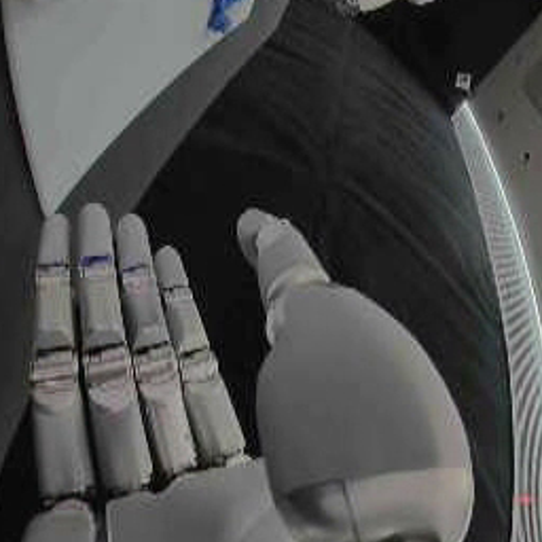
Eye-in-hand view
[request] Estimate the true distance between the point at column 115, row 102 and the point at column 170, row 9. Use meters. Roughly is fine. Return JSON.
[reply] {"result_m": 0.07}
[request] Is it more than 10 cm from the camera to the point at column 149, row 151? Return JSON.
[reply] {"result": true}
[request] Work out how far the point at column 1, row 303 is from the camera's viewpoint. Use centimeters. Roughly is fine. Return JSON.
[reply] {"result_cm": 13}
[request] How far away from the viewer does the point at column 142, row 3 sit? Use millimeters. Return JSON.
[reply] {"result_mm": 140}
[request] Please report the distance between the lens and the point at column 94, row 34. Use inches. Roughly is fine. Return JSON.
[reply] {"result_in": 5}
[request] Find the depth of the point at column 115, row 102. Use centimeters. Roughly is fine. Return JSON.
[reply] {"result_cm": 17}
